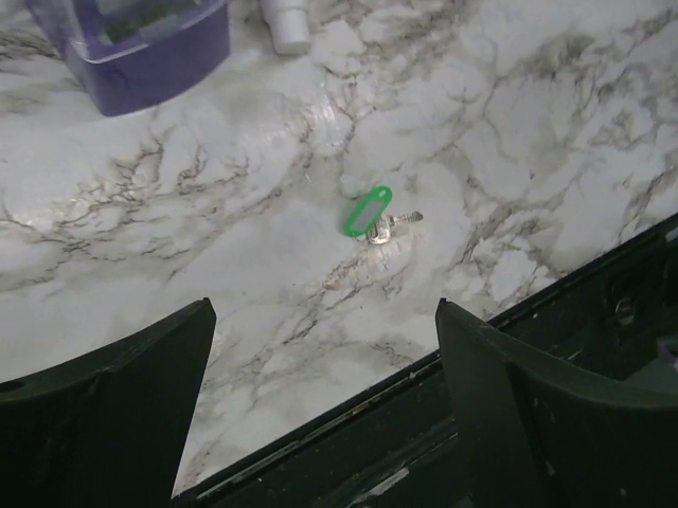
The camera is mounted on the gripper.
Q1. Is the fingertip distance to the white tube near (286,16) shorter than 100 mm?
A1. no

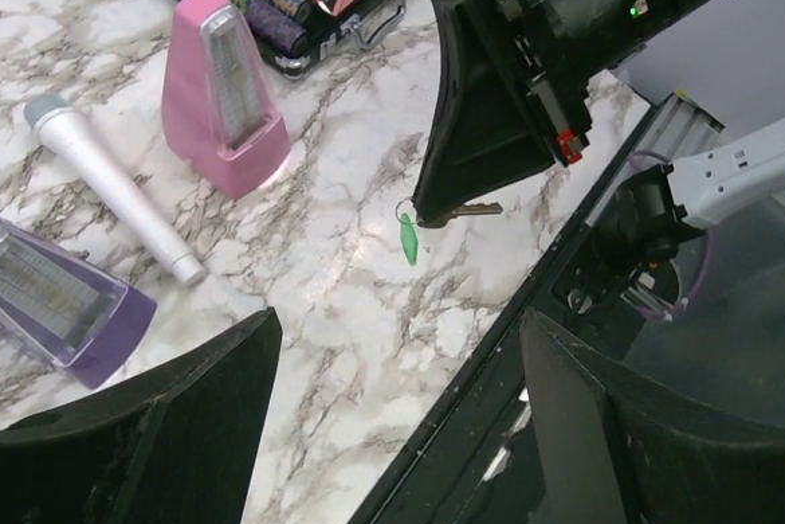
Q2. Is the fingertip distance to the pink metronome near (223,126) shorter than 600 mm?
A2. yes

